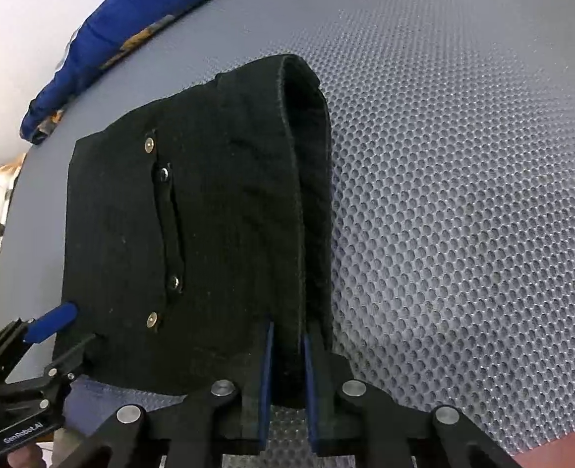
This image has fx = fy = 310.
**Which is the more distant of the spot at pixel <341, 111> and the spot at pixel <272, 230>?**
That would be the spot at pixel <341, 111>.

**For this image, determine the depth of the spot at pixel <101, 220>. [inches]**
8.2 in or so.

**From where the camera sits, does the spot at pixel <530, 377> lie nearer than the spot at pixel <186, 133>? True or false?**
True.

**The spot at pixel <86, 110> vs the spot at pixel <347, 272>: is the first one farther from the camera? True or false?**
True.

